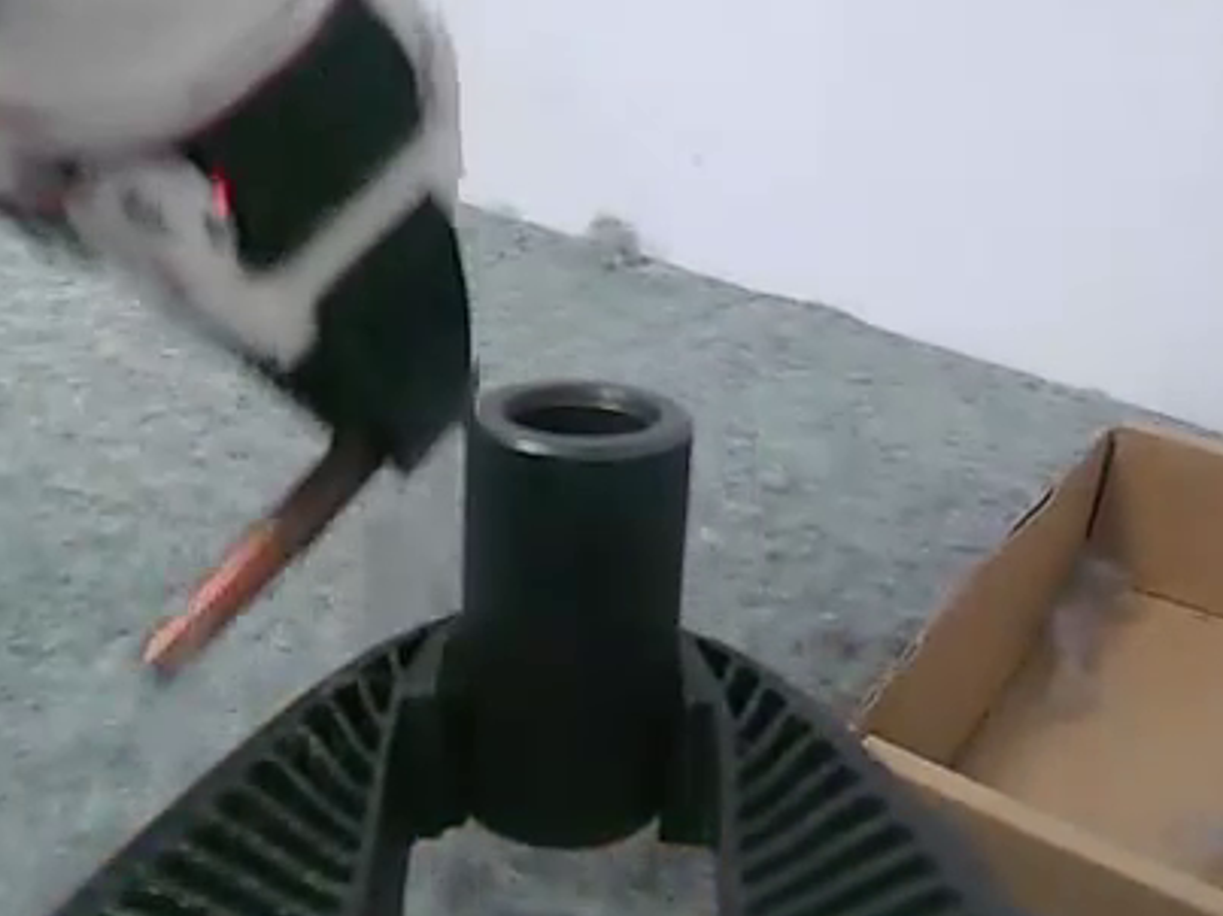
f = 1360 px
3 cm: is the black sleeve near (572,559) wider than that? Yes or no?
No.
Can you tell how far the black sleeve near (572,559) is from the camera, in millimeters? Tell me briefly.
Measured from the camera, the black sleeve near (572,559) is 108 mm away.
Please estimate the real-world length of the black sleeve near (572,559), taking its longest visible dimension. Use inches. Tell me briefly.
The longest side of the black sleeve near (572,559) is approximately 1.5 in.
